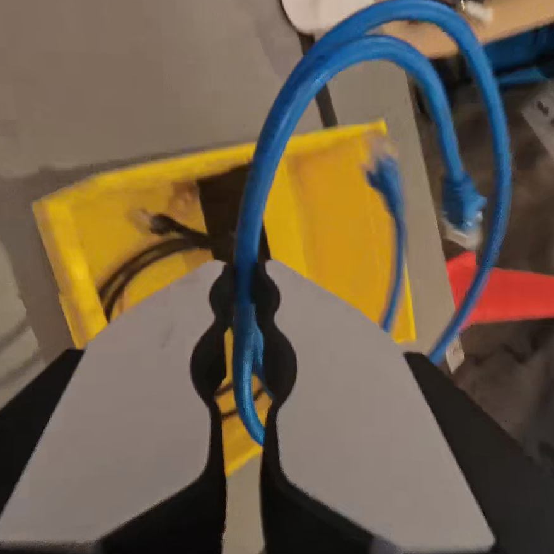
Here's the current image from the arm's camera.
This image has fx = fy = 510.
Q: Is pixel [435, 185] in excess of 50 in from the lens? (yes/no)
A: Yes.
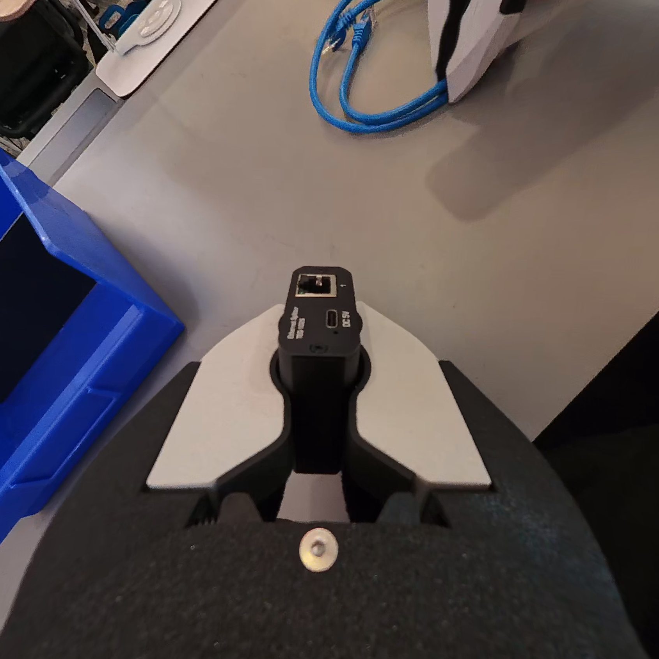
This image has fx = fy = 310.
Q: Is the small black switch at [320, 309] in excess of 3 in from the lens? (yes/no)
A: Yes.
